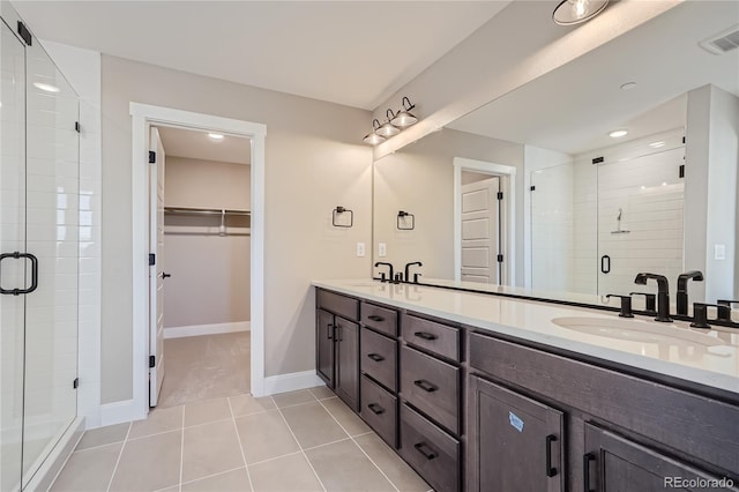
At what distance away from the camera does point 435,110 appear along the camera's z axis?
244 cm

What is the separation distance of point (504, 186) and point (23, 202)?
8.48 feet

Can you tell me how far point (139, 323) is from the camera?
239cm

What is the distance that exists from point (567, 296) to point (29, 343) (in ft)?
9.09

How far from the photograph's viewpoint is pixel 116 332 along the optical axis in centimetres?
234

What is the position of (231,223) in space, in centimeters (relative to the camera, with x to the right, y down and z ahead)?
(-198, -32, 494)

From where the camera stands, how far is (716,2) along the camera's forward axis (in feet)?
3.65

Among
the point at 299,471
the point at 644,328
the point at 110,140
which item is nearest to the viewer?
the point at 644,328

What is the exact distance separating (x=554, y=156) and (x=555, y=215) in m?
0.28

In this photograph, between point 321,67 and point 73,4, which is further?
point 321,67

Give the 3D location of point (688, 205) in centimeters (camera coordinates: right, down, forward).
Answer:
(111, -14, 120)

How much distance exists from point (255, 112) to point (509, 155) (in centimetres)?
199

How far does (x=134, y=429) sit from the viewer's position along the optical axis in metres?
2.23

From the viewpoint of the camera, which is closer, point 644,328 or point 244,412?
point 644,328

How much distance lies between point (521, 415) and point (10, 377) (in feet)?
7.57

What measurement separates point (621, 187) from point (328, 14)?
1.72 m

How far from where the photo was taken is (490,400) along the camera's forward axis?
3.98 feet

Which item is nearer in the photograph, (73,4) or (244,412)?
(73,4)

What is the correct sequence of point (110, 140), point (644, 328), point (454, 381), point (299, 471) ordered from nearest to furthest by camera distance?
point (644, 328)
point (454, 381)
point (299, 471)
point (110, 140)

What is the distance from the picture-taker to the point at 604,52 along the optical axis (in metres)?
1.42

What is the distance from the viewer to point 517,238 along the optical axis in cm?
188

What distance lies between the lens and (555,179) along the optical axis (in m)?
1.66

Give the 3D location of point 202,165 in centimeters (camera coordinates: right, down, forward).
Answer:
(-227, -109, 469)
